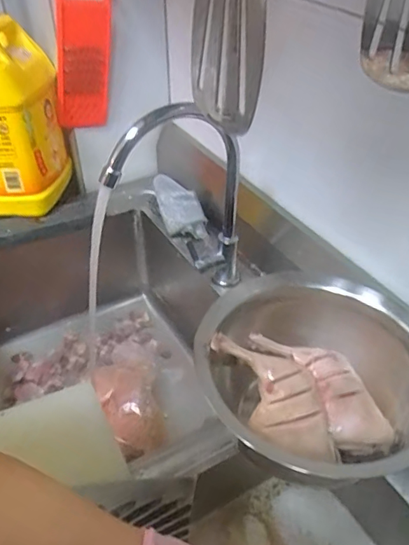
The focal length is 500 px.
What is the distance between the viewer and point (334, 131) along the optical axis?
0.759 meters

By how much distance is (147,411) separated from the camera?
33.20 inches

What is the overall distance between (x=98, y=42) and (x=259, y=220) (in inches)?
17.10

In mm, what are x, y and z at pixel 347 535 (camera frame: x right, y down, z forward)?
(187, 344, 634)

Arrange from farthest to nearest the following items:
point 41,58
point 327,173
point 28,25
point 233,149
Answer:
point 28,25
point 41,58
point 327,173
point 233,149

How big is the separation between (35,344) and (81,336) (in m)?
0.090

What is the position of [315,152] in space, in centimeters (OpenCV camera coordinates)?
(18.7, -20.1, 84.4)

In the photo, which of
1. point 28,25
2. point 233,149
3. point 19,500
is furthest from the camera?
point 28,25

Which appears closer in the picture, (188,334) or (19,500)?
(19,500)

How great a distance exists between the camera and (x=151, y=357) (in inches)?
37.23

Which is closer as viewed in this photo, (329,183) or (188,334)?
(329,183)

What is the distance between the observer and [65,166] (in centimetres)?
96.7

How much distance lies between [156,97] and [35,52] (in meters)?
0.241

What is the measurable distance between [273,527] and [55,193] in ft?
2.224

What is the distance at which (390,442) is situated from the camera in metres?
0.541

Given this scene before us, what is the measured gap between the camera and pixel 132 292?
1124 mm

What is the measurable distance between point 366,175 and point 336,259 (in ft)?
0.471

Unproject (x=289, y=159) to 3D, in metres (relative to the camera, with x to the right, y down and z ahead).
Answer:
(0.157, -0.208, 0.933)

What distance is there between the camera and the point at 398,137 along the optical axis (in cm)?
60.3

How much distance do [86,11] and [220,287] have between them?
52.3 cm

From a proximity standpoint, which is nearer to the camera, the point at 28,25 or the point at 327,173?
the point at 327,173

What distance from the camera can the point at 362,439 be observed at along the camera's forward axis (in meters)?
0.543

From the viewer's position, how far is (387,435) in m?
0.541
